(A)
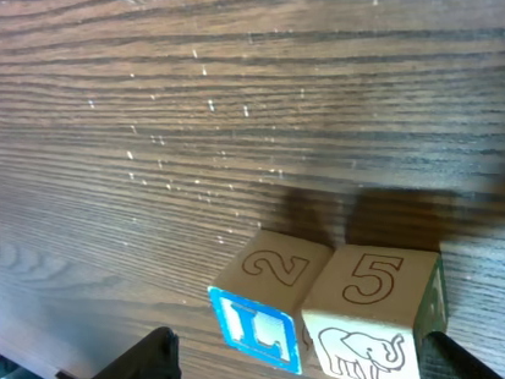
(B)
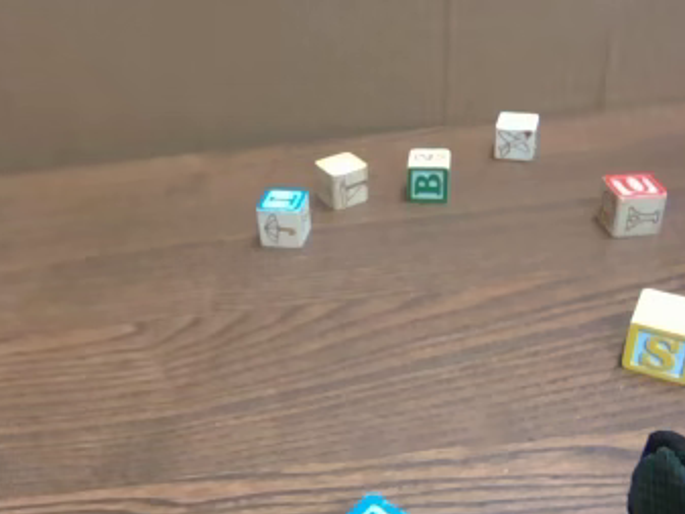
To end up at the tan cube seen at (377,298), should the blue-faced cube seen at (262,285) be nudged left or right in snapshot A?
right
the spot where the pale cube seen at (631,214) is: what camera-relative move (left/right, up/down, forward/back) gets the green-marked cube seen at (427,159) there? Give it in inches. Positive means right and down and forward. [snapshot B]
(4.6, 1.7, -2.8)
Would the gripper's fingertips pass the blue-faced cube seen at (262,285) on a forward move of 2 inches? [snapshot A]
yes
